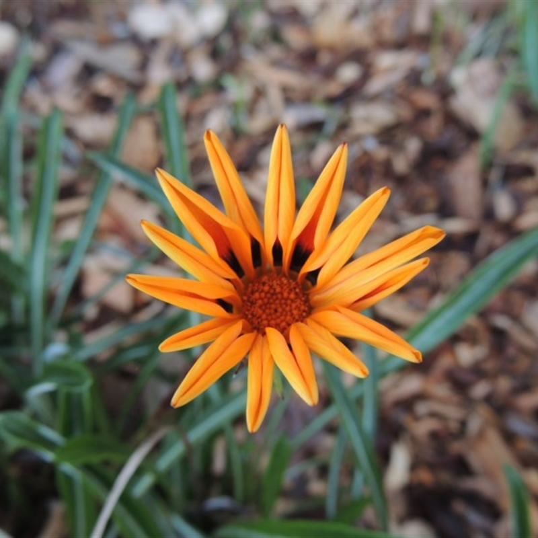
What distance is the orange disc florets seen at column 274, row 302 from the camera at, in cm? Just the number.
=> 23.1
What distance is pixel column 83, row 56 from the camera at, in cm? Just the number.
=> 47.7
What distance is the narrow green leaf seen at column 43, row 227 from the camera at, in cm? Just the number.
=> 32.8
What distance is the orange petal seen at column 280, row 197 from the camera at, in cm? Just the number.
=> 22.3
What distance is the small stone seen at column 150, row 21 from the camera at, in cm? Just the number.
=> 49.1
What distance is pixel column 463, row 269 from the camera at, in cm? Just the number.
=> 40.2
